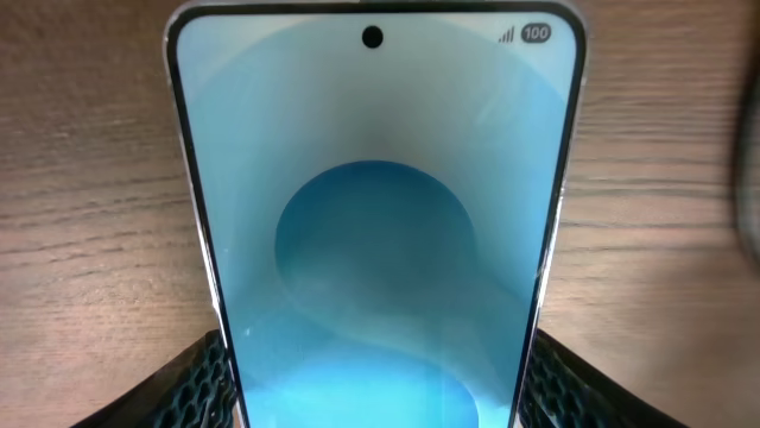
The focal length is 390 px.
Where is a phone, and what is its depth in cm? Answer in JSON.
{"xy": [378, 113], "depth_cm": 7.2}
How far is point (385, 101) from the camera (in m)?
0.07
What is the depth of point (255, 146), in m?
0.07
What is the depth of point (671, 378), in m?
0.16
